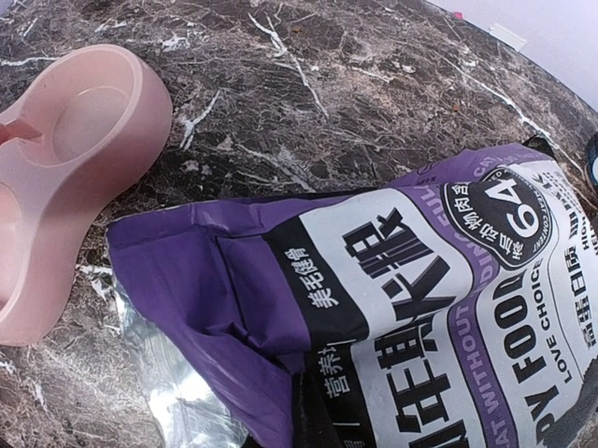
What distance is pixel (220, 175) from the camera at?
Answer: Approx. 26.3 centimeters
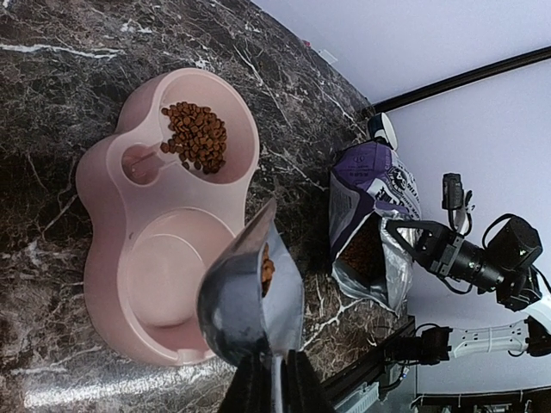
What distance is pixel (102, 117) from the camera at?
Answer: Approx. 24.4 centimeters
